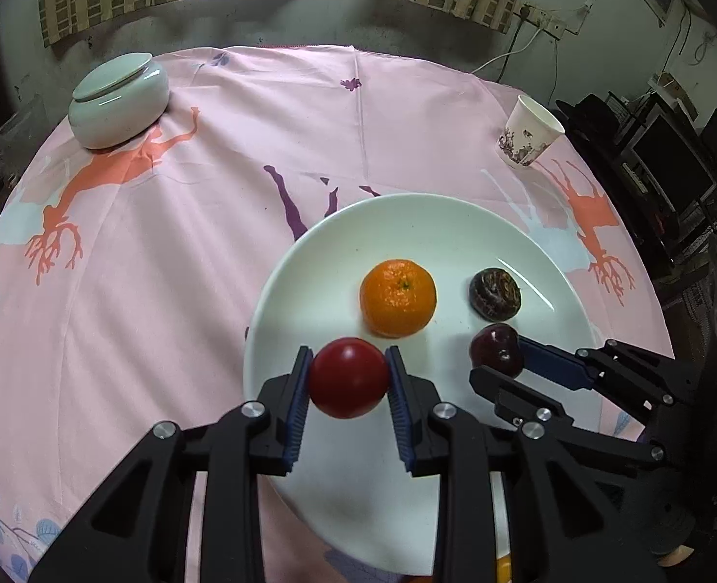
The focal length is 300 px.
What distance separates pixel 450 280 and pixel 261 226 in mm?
148

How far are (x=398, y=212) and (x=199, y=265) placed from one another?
0.481 ft

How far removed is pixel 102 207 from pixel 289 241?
0.190 metres

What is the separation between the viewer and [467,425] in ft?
0.236

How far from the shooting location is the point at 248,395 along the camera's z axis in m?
0.128

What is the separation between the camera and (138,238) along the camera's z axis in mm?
186

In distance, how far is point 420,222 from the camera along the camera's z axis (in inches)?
8.51

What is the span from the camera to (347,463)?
0.148m

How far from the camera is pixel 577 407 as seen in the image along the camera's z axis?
6.84 inches

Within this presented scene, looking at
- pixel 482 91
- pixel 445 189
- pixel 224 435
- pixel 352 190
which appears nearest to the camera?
pixel 224 435

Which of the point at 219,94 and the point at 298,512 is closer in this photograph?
the point at 298,512

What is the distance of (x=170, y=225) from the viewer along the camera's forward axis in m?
0.194

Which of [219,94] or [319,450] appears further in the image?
[219,94]

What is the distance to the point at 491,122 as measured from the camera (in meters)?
0.362

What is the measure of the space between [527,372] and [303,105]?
0.350 meters

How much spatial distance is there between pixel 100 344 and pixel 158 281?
6.5cm

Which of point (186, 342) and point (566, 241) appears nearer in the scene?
point (186, 342)

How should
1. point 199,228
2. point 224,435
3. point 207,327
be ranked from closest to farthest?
point 224,435 → point 207,327 → point 199,228

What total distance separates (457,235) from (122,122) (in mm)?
361

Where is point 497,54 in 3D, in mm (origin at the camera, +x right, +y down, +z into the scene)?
(505, -827, 717)

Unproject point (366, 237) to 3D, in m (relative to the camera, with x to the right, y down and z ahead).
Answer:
(0.006, -0.037, 0.200)

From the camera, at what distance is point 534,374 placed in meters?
0.192

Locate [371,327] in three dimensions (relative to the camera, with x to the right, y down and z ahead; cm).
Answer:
(0.8, 2.1, 17.4)
